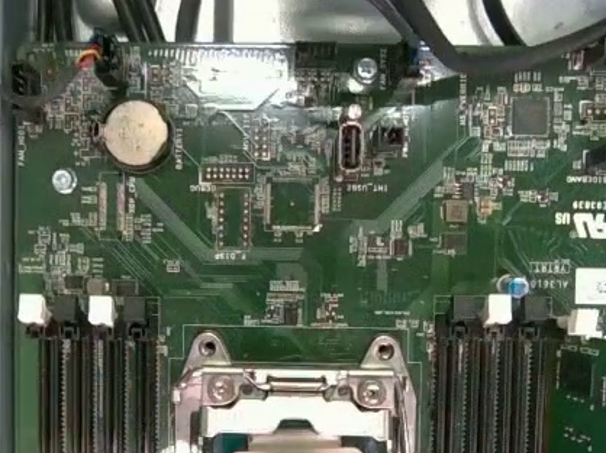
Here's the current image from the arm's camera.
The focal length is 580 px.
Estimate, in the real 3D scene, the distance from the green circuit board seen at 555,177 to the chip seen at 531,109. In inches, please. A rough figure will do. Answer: 1
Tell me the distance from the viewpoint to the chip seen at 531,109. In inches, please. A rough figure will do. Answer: 7
